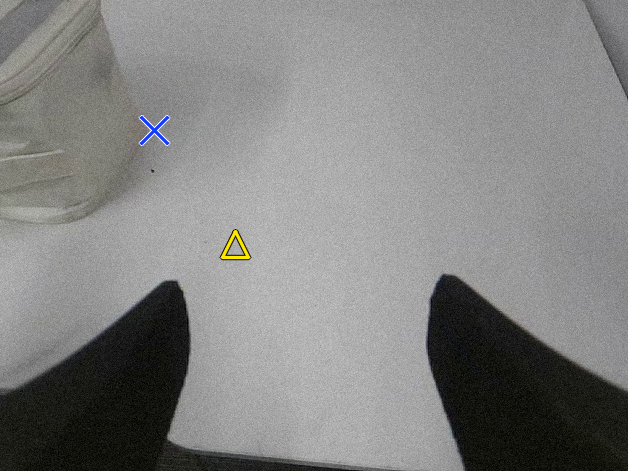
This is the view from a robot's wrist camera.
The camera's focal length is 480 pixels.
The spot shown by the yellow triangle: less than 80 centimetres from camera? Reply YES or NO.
YES
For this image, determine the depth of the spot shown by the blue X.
48.0 centimetres
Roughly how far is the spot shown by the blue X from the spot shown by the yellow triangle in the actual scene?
16.5 centimetres
